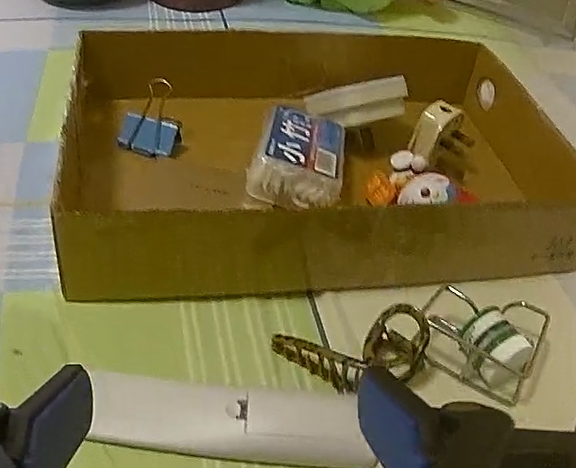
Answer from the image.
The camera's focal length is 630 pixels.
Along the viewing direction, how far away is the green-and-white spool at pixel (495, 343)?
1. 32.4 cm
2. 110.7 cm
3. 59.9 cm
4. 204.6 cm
1.

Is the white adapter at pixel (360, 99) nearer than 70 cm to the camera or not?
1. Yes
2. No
1.

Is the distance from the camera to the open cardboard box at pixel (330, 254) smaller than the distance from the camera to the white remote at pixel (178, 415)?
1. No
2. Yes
1.

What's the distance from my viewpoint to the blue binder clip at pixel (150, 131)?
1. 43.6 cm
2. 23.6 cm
1.

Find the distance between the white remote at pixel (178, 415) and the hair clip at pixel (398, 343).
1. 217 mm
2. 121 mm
2.

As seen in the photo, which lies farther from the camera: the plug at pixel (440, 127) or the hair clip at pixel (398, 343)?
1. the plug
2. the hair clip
1.

